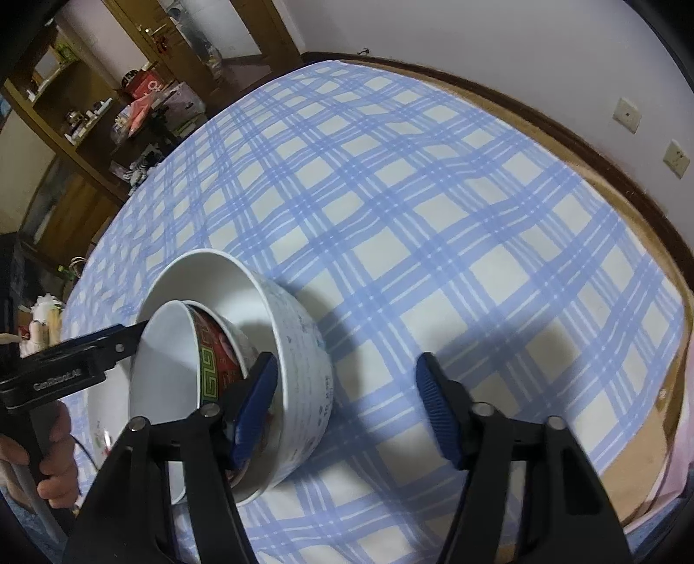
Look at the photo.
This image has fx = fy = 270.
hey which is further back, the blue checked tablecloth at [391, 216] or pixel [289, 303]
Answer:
The blue checked tablecloth at [391, 216] is farther.
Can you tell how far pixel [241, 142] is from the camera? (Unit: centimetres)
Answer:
29.1 centimetres or so.
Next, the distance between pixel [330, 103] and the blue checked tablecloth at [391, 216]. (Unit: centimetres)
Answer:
About 20.8 centimetres.
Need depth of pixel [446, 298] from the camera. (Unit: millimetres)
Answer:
Close to 147 millimetres.
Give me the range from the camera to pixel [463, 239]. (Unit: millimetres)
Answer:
The depth is 156 millimetres.
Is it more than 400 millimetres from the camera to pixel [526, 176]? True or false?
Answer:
False
